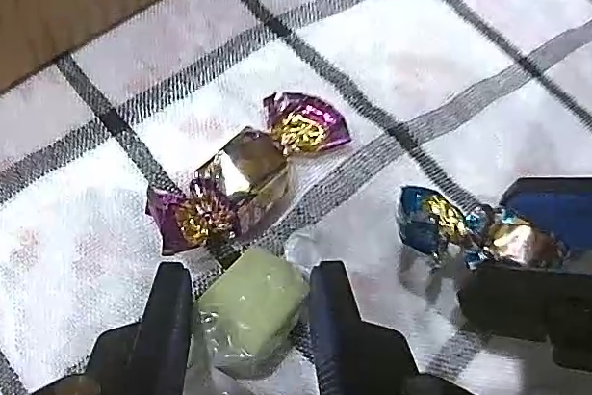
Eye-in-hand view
Q1. Measured side to side, is the pale green sweet larger than 0.01 m?
A1. Yes

Q2. How long would a straight line from the purple-and-gold candy at (237,190) to the pale green sweet at (247,307) be, in m?
A2. 0.027

